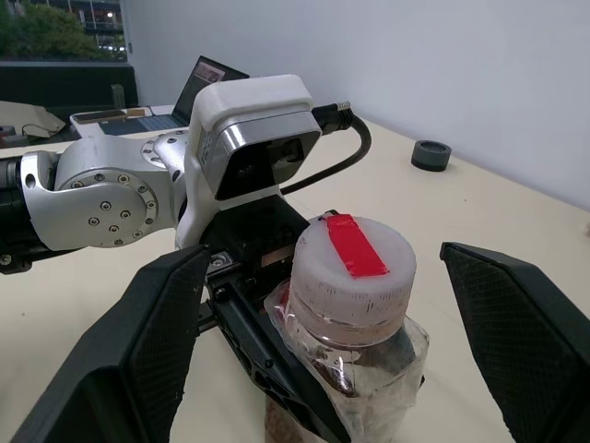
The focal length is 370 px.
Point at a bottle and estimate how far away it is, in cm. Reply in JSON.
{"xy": [348, 318], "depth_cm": 10.7}
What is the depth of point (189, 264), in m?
0.087
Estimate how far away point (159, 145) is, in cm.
22.9
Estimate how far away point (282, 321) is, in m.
0.134
